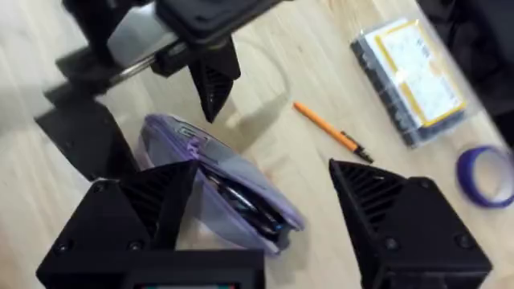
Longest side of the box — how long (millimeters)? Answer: Somewhere around 188 millimetres.
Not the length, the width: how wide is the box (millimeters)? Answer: Around 115 millimetres across.
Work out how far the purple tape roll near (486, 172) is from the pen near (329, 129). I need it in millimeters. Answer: 267 millimetres
